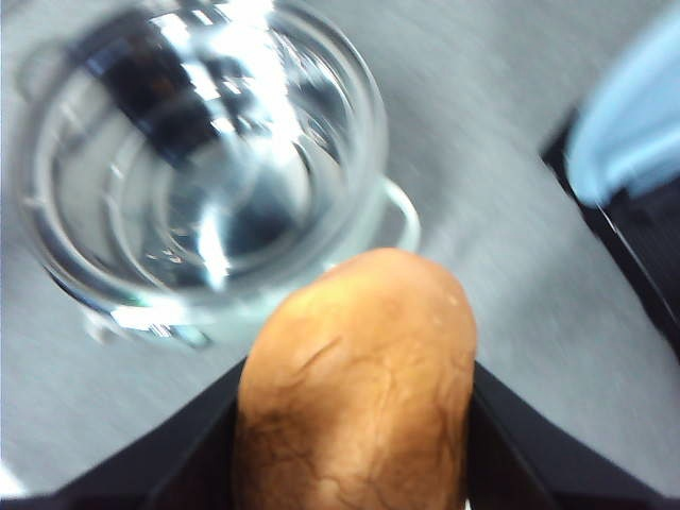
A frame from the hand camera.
<question>farther from camera: the point at column 352, row 345 or the point at column 379, row 130?</question>
<answer>point at column 379, row 130</answer>
<question>hey which is further back, the point at column 487, row 38 or the point at column 175, row 351</question>
<answer>point at column 487, row 38</answer>
<question>Estimate the camera's range to the point at column 437, row 296. Use mm. Number only.</question>
<answer>99</answer>
<question>Please verify whether the lens is less than 600 mm from the point at column 101, row 211. (yes/no)</question>
<answer>Yes.</answer>
<question>How far into the scene is the point at column 557, row 159, counting from the camera? Use mm. Number only.</question>
<answer>424</answer>
<question>How far is the point at column 175, row 351 away from the point at column 101, row 211? Use mm. Number only.</question>
<answer>127</answer>
